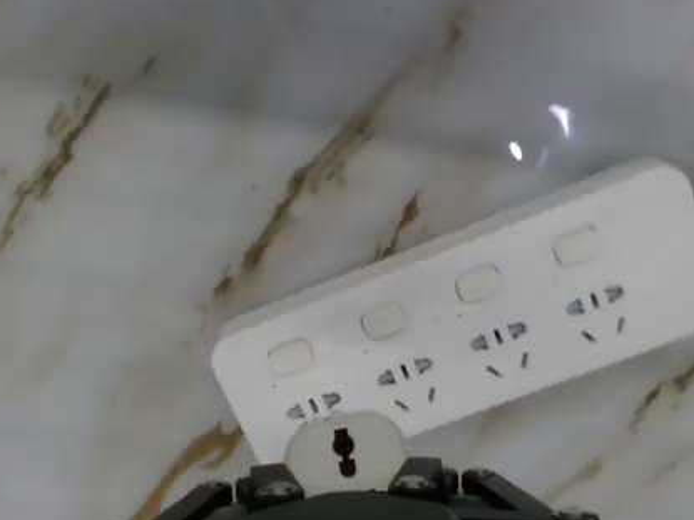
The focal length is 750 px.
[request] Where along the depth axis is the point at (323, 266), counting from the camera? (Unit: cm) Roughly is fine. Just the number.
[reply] 34
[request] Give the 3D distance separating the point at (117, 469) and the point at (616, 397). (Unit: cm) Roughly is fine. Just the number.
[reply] 24
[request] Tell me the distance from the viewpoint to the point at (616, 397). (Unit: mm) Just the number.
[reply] 358
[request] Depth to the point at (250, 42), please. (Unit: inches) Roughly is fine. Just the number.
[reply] 12
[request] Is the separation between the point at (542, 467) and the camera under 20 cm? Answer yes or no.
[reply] No
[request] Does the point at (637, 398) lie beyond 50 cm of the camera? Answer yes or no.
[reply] No
